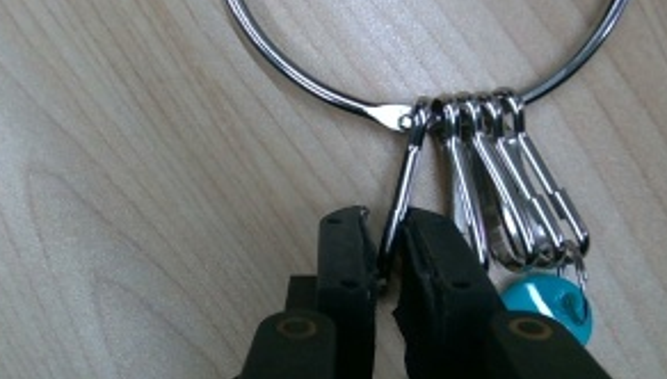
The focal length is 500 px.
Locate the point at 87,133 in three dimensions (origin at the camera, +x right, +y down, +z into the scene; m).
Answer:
(-0.053, -0.012, 0.108)

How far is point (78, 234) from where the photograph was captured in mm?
109

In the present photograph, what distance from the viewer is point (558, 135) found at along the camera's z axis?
0.107 metres

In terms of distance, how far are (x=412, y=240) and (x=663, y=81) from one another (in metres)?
0.068

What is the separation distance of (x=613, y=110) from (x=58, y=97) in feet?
0.391

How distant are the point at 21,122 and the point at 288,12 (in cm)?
6.2

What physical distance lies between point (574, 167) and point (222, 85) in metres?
0.078

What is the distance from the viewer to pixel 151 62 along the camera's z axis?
107 millimetres

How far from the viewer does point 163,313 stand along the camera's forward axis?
11.0 cm

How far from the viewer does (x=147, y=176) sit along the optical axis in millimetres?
109

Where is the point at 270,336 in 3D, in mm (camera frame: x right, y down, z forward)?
(-8, 20, 66)

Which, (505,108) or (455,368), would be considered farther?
(505,108)

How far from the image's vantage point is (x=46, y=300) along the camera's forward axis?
0.362ft

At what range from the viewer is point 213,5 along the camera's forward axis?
106 mm

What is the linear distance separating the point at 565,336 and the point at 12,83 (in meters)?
0.116

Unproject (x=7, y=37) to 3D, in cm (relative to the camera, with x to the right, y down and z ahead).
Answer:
(-6.9, -3.2, 10.7)

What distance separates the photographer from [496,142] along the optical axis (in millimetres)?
101

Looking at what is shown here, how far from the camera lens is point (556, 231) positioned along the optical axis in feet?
0.322

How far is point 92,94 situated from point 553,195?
0.323ft

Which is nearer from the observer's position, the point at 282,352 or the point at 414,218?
the point at 282,352
